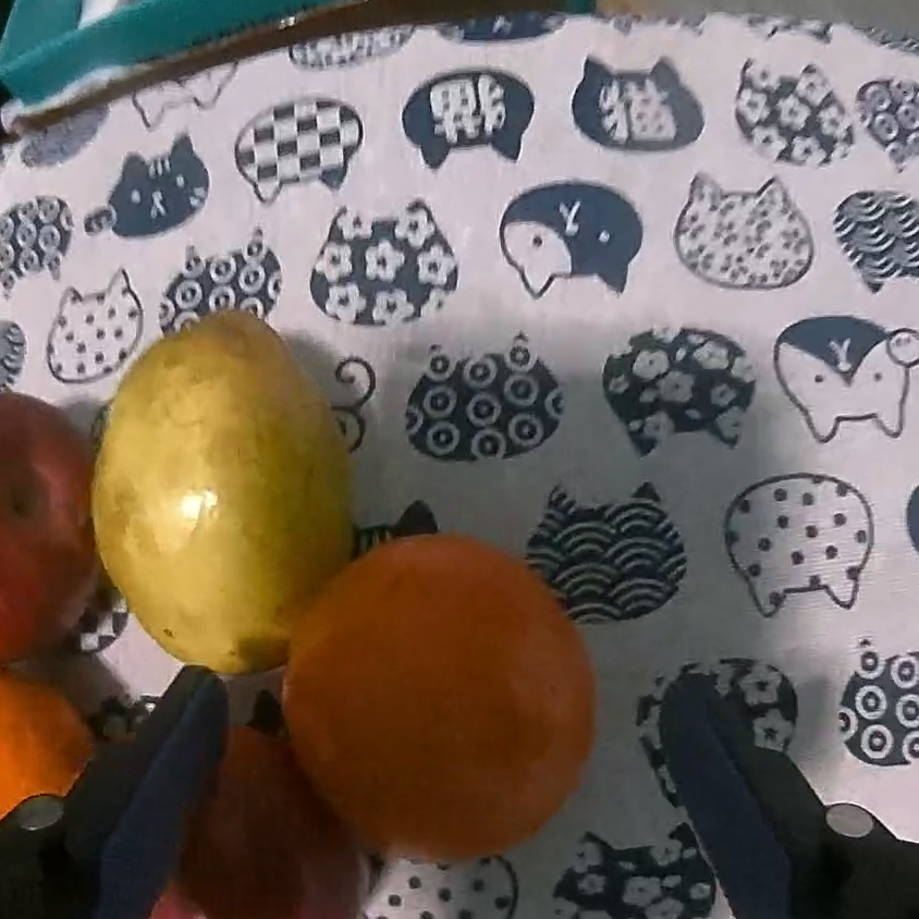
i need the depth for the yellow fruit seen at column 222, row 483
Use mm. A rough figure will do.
122mm
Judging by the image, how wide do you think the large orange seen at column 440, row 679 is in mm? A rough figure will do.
57mm
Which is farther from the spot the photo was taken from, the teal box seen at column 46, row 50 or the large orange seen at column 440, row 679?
the teal box
